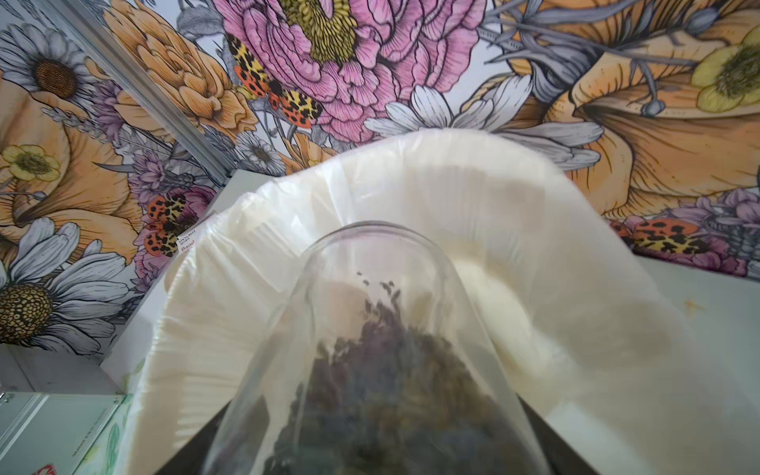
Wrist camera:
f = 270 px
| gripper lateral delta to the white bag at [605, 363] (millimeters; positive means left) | -108 |
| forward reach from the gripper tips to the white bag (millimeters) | 27 |
